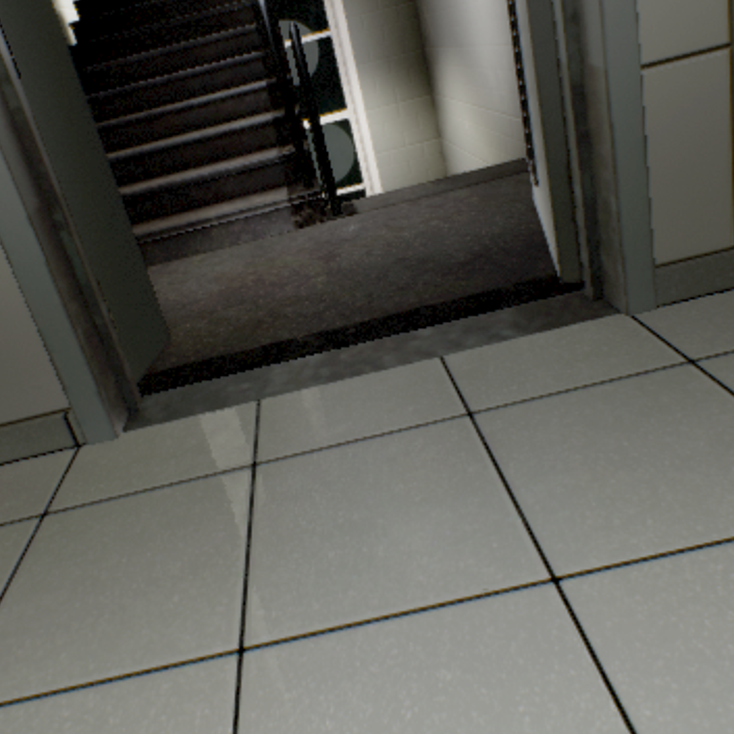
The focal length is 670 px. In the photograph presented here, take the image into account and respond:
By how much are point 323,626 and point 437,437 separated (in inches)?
20.2

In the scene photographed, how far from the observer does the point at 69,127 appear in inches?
71.3

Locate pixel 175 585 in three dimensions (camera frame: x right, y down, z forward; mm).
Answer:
(-354, 392, 1244)

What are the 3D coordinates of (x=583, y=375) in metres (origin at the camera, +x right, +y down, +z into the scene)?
(0.49, 0.01, 1.58)

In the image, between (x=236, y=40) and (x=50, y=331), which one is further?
(x=236, y=40)

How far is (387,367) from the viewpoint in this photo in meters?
1.81

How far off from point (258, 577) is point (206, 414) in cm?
66

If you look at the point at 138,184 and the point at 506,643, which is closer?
the point at 506,643

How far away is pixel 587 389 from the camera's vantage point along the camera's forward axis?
153 centimetres

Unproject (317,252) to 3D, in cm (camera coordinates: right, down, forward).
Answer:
(-23, -51, 287)

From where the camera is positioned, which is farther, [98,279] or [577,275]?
[577,275]

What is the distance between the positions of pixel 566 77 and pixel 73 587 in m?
1.60

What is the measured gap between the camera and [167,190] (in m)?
3.41

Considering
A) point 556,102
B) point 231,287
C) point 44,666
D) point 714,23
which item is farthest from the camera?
point 231,287

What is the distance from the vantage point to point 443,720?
3.06ft

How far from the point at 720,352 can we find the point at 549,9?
37.0 inches

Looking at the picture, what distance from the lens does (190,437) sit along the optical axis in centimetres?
170

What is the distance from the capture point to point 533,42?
1700mm

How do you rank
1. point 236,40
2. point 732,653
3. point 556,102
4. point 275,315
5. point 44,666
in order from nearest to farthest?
point 732,653, point 44,666, point 556,102, point 275,315, point 236,40

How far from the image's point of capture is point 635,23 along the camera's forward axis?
4.79 ft

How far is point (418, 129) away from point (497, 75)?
2.71 m

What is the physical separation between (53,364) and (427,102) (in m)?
6.61

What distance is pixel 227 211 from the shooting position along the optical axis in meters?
3.23
